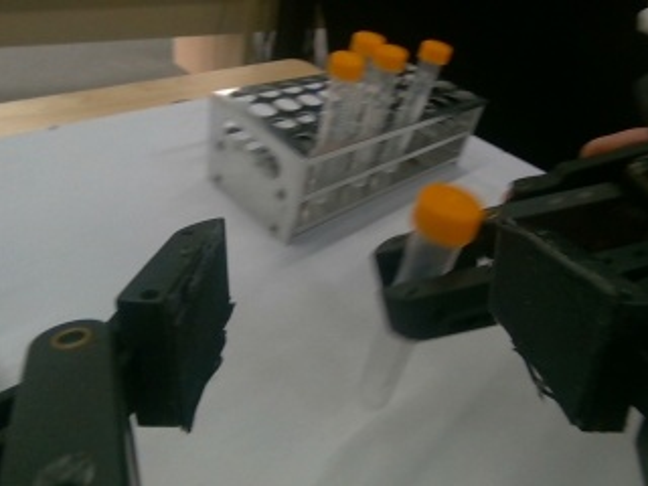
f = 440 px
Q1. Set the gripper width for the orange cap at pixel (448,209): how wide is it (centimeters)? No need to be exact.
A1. 2cm

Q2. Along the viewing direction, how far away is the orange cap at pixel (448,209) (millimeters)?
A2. 138mm

